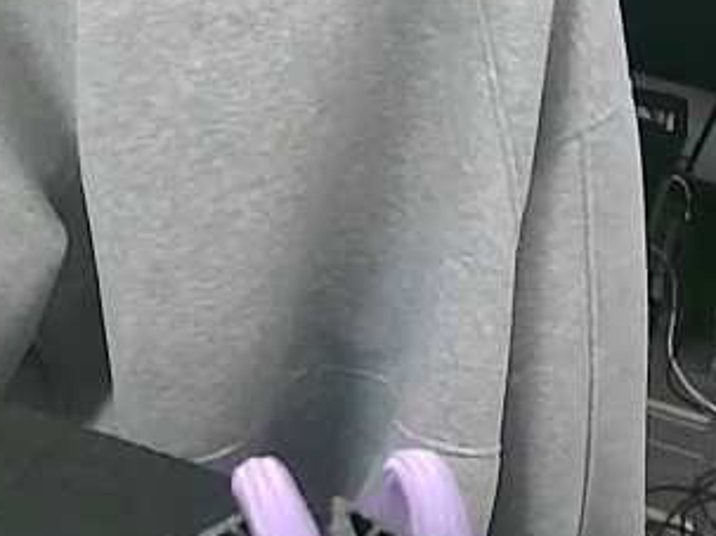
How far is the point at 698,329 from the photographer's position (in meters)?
1.724

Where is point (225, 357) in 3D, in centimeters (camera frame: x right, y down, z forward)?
(-8.3, 5.7, 67.1)

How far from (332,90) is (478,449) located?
9.29 inches

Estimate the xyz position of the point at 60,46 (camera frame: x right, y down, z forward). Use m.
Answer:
(-0.165, -0.122, 0.603)

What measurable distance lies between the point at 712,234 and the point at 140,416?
129.5cm

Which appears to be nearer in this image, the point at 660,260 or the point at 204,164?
the point at 204,164

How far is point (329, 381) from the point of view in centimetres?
69.4

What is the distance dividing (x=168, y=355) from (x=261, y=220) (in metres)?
0.116

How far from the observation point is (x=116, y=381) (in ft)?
2.279

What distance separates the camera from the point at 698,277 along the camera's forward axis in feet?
5.877

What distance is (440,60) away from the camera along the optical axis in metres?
0.556

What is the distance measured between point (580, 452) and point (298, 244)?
0.707 feet

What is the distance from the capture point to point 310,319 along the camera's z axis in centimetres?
66.2

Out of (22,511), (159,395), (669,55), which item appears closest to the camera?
(22,511)

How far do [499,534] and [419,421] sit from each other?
0.105m

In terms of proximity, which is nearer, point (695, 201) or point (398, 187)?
point (398, 187)

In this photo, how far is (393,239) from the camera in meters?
0.626

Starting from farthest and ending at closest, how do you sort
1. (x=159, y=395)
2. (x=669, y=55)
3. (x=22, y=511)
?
(x=669, y=55)
(x=159, y=395)
(x=22, y=511)

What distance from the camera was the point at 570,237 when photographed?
0.600 m

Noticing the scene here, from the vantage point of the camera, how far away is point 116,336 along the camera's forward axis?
67.5cm

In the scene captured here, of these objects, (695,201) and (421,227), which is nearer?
(421,227)

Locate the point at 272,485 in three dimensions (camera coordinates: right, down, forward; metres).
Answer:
(-0.010, 0.026, 0.126)
